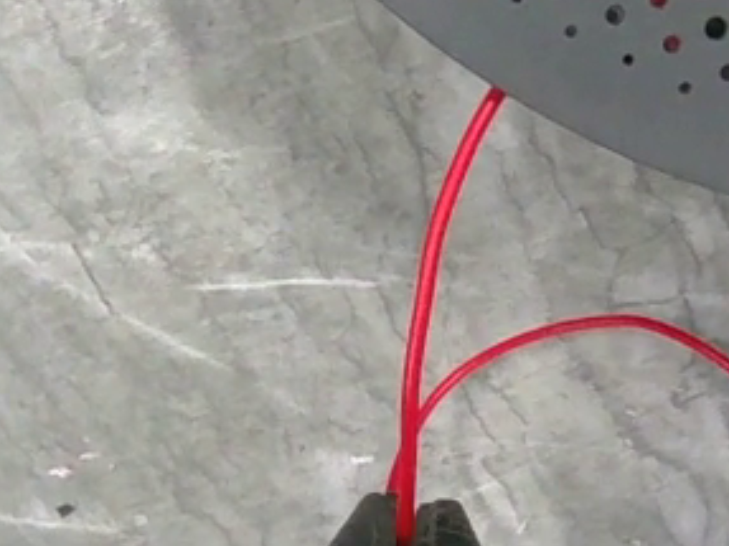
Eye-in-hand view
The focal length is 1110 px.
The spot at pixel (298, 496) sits 20.3 cm from the camera.
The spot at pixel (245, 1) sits 18.4 cm from the camera.
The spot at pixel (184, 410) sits 20.3 cm from the camera.
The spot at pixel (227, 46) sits 18.7 cm from the camera.
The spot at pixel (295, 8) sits 18.4 cm from the camera.
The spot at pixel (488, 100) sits 18.0 cm from the camera.
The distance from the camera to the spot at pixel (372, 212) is 18.9 cm.
